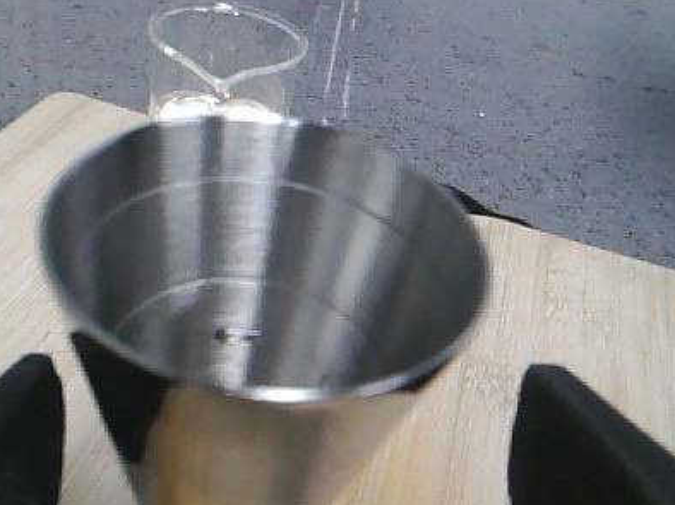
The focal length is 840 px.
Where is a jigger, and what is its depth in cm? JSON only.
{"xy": [266, 285], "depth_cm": 11.9}
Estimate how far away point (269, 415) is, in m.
0.07
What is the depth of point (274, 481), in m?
0.08
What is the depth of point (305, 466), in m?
0.08
